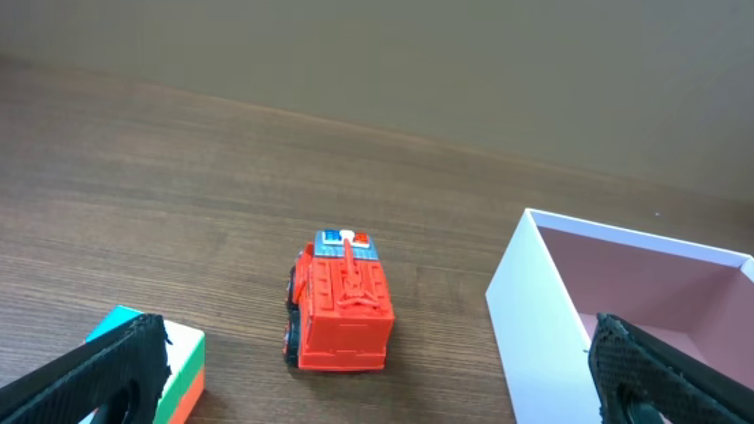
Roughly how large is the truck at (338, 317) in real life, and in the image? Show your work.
Physical size ≈ 8.4 cm
Endpoints: (335, 371), (345, 231)
Size in the image = sqrt((345 - 335)^2 + (371 - 231)^2) = 140 px
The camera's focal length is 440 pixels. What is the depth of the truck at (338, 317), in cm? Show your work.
Distance = focal length * physical size / size in the image = 440 * 8.4 / 140 = 26.4 cm
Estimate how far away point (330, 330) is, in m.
0.242
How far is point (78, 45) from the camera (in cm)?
56.4
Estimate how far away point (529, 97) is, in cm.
60.5
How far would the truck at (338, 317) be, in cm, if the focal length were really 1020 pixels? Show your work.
Distance = focal length * physical size / size in the image = 1020 * 8.4 / 140 = 61.2 cm
